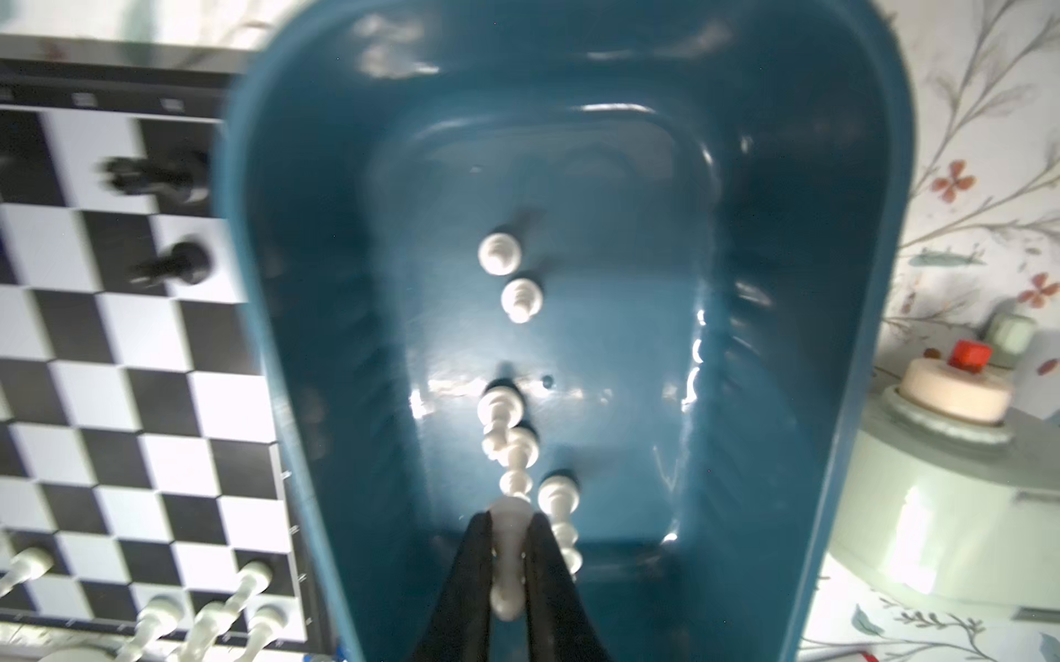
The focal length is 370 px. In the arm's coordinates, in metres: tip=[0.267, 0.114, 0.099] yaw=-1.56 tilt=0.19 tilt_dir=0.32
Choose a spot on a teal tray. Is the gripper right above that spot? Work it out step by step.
Teal tray: pixel (804, 287)
Spot straight below the gripper: (507, 534)
Gap right in the image: about 0.086 m
Gap up in the image: about 0.054 m
Image right, in the arm's axes = (cos(yaw), sin(yaw)) = (cos(-1.56), sin(-1.56)) = (0.011, -1.000)
Image up, in the arm's axes = (-sin(yaw), cos(yaw)) = (1.000, 0.011)
Move = gap right * image right + gap up * image up = 0.086 * (0.011, -1.000) + 0.054 * (1.000, 0.011) = (0.055, -0.085) m
Target = tip + move = (0.267, 0.114) + (0.055, -0.085) = (0.322, 0.029) m
Length of the move = sqrt(0.055^2 + (-0.085)^2) = 0.101 m
Lined up (within 0.02 m)? 0.101 >= 0.02, so no
